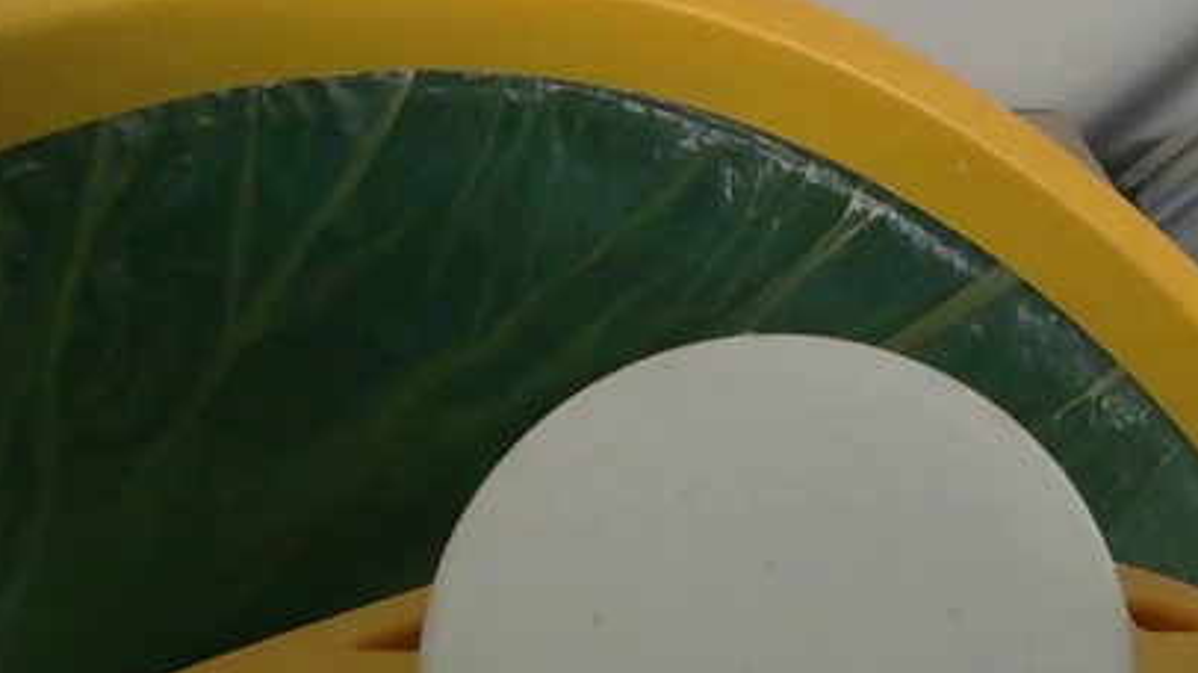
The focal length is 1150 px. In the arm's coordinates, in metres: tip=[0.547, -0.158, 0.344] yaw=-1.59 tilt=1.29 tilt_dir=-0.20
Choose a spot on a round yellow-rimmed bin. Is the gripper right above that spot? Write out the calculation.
Round yellow-rimmed bin: at (10, 30)
Spot straight below the gripper: (779, 619)
Offset right in the picture ≈ -0.075 m
Offset up in the picture ≈ 0.045 m
Picture right, in the arm's axes = (cos(yaw), sin(yaw)) = (cos(-1.59), sin(-1.59)) = (-0.019, -1.000)
Picture up, in the arm's axes = (-sin(yaw), cos(yaw)) = (1.000, -0.019)
Move = offset right × picture right + offset up × picture up = -0.075 × (-0.019, -1.000) + 0.045 × (1.000, -0.019) = (0.046, 0.074) m
New position = tip + move = (0.547, -0.158) + (0.046, 0.074) = (0.593, -0.084) m
Distance to move = √(0.046² + 0.074²) = 0.087 m
Lined up (within 0.02 m)? 0.087 ≥ 0.02, so no
